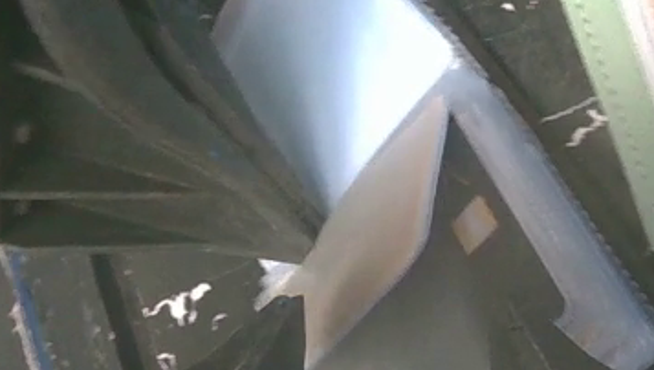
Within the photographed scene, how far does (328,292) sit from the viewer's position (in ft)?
0.663

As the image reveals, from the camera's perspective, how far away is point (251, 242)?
0.211m

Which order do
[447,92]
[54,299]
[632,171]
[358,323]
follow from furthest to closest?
[54,299], [358,323], [447,92], [632,171]

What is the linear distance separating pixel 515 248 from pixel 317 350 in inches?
2.74

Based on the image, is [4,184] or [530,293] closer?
[530,293]

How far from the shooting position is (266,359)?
0.108 m

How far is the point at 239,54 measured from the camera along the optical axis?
22.5 cm

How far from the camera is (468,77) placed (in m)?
0.171

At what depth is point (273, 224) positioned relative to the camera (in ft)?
0.669

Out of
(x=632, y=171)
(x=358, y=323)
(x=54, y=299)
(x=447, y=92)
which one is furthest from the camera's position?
(x=54, y=299)

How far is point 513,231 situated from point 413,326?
0.037 meters

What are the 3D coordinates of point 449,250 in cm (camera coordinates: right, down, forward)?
(2.7, 1.4, 17.0)

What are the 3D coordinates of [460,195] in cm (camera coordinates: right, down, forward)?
(2.9, 0.2, 16.7)

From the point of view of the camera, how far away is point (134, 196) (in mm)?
191

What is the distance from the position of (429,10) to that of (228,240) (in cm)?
7.9

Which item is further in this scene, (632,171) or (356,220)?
(356,220)

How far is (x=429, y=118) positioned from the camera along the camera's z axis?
17.3cm

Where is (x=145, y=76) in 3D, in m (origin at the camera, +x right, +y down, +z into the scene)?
(-0.036, -0.022, 0.167)

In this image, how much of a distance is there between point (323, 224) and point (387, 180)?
3.2 cm

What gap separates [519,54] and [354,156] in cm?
4.9

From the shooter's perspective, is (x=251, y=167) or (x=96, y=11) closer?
(x=96, y=11)

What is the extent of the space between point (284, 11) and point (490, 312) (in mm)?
96

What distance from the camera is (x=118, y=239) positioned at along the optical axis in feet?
0.684
